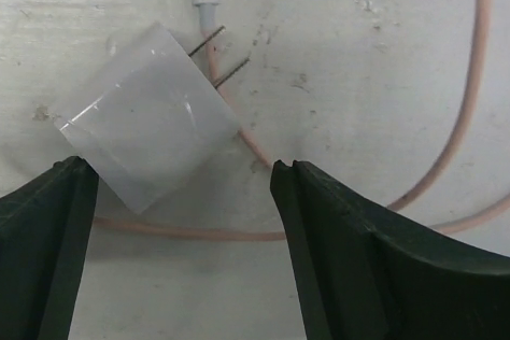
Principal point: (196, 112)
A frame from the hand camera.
- Camera-frame coordinates of the white adapter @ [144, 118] (x right, y down, z forward), in centimetres?
= -1.5, 0.2, 13.4
